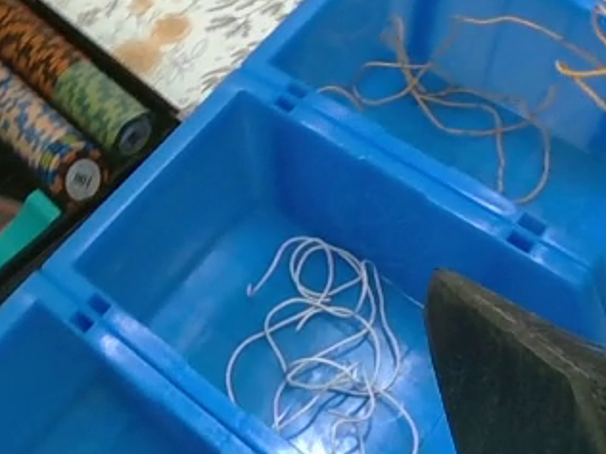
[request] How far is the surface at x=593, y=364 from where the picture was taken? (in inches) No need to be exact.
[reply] approx. 4 inches
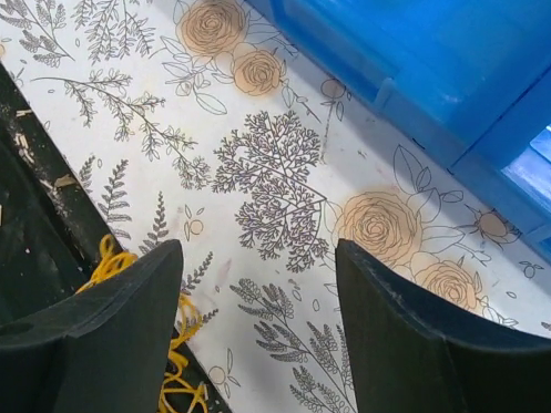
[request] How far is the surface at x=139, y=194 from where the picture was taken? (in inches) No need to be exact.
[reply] approx. 9 inches
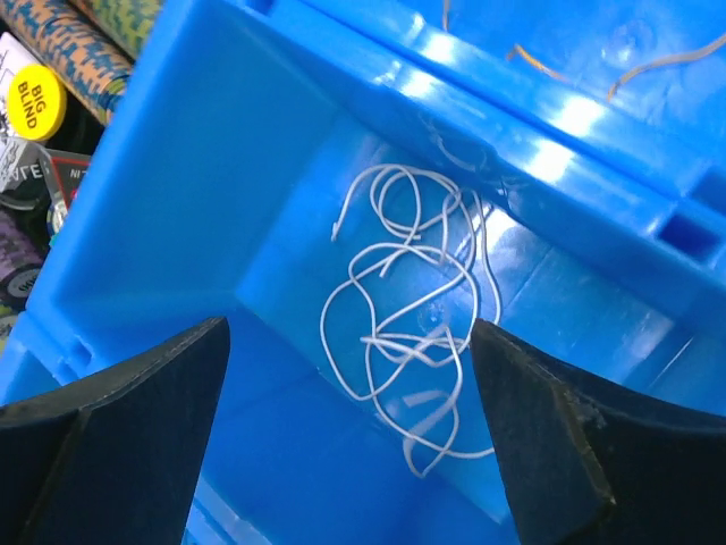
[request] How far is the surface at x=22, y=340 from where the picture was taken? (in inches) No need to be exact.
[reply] approx. 7 inches
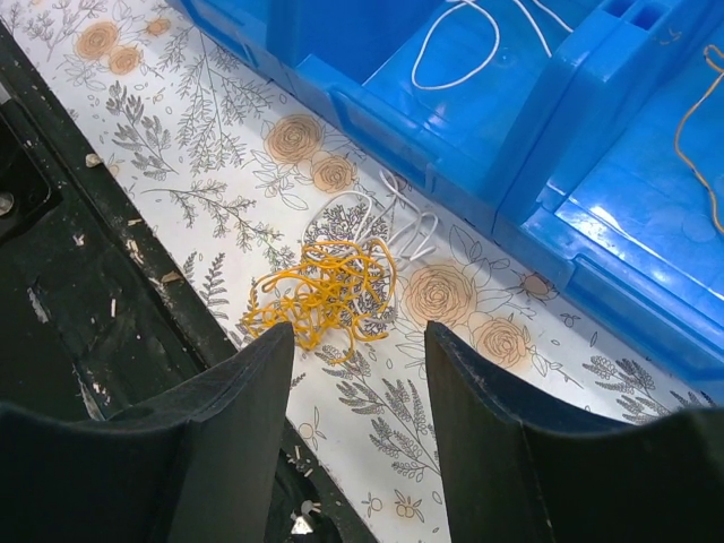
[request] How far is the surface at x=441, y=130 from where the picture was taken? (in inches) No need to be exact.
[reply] approx. 11 inches
